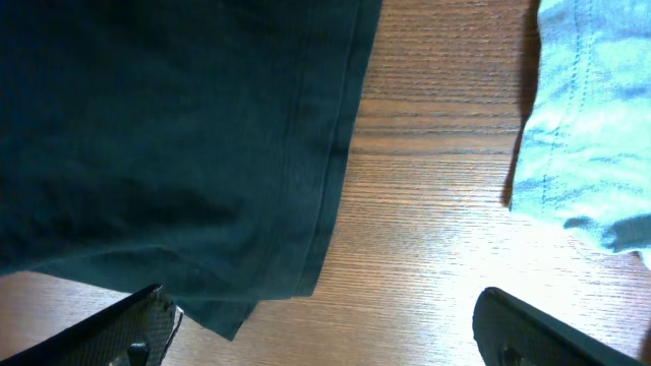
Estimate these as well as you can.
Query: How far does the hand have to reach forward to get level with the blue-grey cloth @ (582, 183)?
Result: Still 7.8 centimetres.
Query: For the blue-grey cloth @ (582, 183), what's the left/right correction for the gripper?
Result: 13.0 centimetres to the right to line up with the blue-grey cloth @ (582, 183).
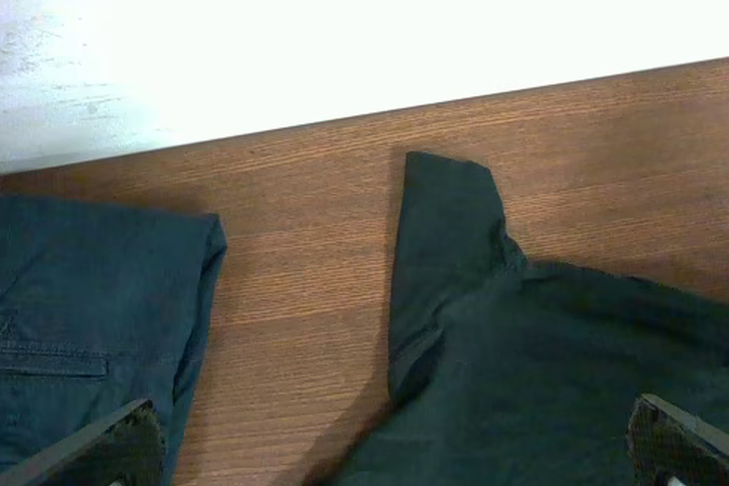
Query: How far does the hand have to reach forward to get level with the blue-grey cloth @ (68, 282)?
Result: Still 20.4 centimetres.
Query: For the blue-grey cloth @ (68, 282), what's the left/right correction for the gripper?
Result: 21.8 centimetres to the left to line up with the blue-grey cloth @ (68, 282).
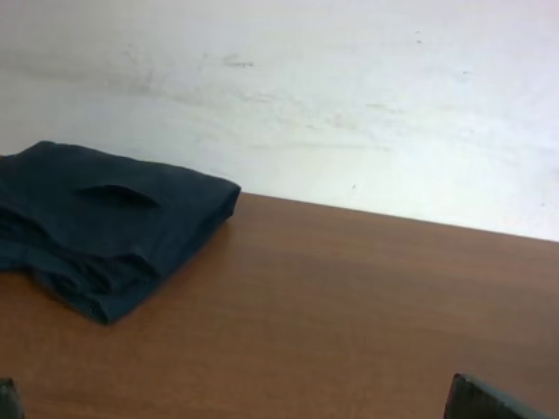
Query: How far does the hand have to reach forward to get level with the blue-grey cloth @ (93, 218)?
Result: Still 32.5 centimetres.
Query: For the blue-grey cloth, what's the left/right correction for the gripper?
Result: 14.1 centimetres to the left to line up with the blue-grey cloth.
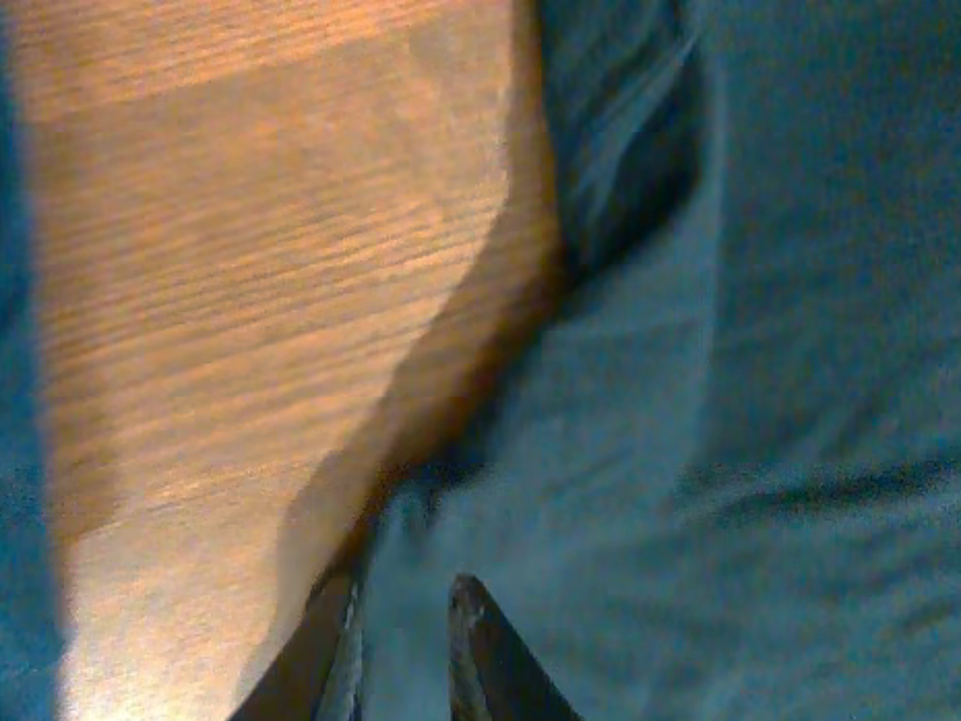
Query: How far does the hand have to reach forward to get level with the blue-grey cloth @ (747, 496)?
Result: Still 10.8 centimetres.
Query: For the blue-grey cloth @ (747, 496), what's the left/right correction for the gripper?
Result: 11.1 centimetres to the right to line up with the blue-grey cloth @ (747, 496).
